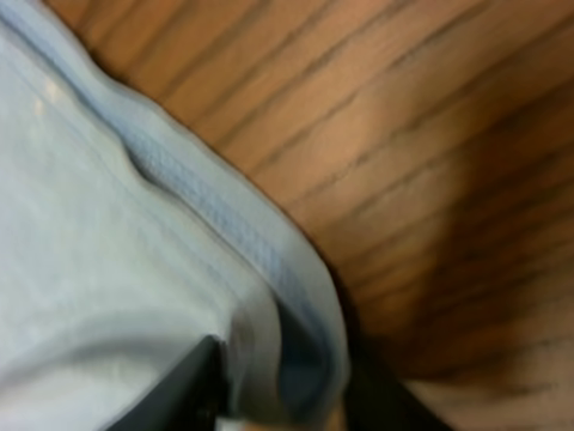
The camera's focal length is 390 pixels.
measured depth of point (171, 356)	4.7 inches
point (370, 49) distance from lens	3.2 inches
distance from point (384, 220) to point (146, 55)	2.9 inches
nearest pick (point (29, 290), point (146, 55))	point (146, 55)
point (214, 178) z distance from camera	3.9 inches
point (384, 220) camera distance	3.5 inches
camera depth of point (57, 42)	4.2 inches
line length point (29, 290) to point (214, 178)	3.5 inches
